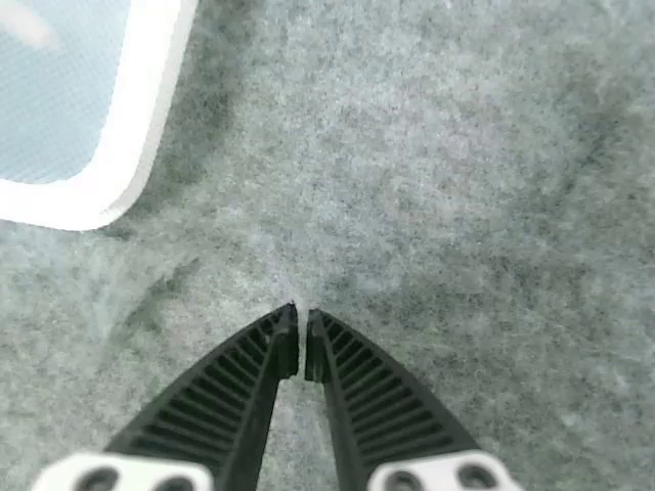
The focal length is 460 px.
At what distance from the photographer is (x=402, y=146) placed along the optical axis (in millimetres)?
140

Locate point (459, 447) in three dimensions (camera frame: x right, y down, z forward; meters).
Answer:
(0.022, 0.036, 0.082)

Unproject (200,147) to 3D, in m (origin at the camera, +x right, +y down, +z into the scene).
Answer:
(-0.043, -0.031, 0.146)

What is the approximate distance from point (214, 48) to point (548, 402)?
0.470ft

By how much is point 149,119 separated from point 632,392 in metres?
0.155

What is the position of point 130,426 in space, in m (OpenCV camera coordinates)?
(-0.037, 0.032, 0.083)

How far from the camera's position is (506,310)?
129mm

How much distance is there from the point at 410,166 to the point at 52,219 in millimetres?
104

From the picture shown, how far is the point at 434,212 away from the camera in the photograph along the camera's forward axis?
0.453 feet

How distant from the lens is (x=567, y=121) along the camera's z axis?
0.454 feet

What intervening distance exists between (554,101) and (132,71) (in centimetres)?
12.3

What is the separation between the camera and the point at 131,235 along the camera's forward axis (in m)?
0.142

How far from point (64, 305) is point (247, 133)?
7.6 cm

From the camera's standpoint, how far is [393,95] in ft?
0.463

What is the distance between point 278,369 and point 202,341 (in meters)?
0.033

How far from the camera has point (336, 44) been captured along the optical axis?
144mm

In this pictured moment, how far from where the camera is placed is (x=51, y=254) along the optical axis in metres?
0.143

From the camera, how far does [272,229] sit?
0.140 metres
